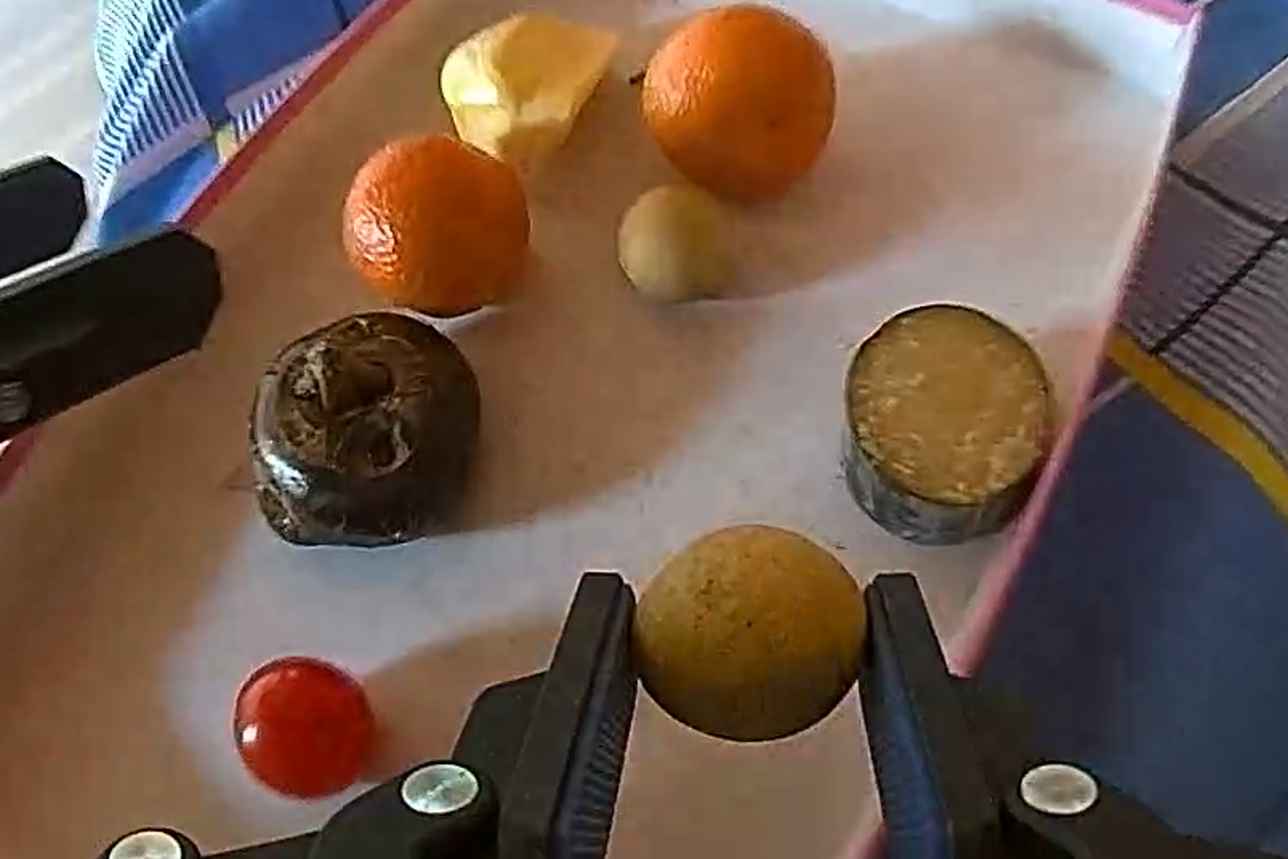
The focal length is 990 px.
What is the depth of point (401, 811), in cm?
7.3
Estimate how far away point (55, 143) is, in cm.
109.7
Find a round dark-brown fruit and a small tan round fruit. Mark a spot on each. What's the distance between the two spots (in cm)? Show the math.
Round dark-brown fruit: at (369, 409), depth: about 17.1 cm
Small tan round fruit: at (752, 625), depth: about 10.3 cm
Difference across the image: about 7.2 cm
Depth difference = 17.1 - 10.3 = 6.8 cm
Distance = sqrt(difference across the image^2 + depth difference^2) = sqrt(7.2^2 + 6.8^2) = 9.9 cm
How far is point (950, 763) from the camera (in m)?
0.08
